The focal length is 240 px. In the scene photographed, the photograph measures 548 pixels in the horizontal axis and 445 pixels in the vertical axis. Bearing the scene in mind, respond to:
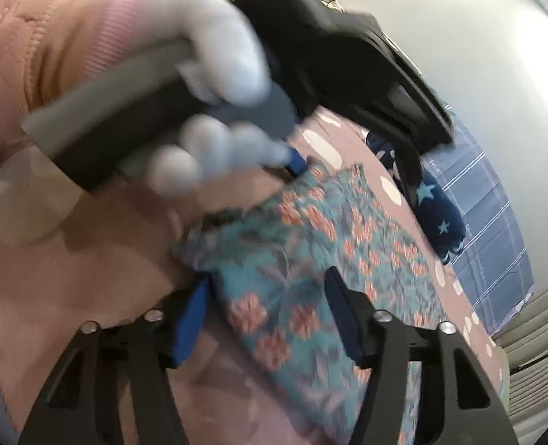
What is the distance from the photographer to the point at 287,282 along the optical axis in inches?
5.03

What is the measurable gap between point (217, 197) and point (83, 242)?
3.58 inches

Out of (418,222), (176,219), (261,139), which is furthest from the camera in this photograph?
(418,222)

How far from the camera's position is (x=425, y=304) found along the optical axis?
253 millimetres

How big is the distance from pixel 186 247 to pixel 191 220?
23 millimetres

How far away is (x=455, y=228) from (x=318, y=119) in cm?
35.4

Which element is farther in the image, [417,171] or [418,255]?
[418,255]

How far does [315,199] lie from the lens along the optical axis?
7.24 inches

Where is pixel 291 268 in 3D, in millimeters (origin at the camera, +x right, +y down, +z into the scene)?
(10, 27, 133)

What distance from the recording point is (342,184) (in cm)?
24.8

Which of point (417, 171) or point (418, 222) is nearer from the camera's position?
point (417, 171)

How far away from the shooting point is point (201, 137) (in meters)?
0.074

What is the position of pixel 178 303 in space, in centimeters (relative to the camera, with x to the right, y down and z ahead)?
(-3.7, 3.2, 8.3)

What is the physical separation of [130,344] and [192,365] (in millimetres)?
46

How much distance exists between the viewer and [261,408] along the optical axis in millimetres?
94

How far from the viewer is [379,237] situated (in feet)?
0.805

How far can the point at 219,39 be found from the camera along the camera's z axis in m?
0.054

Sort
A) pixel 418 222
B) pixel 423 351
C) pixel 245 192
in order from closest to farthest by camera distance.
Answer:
pixel 423 351 < pixel 245 192 < pixel 418 222

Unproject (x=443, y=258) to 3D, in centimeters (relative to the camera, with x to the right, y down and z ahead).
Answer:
(39.3, 8.8, 43.3)

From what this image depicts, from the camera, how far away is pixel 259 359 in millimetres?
104

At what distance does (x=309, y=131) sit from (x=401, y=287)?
23.8cm

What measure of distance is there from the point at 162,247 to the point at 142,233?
0.013m

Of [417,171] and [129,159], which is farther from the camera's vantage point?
[417,171]
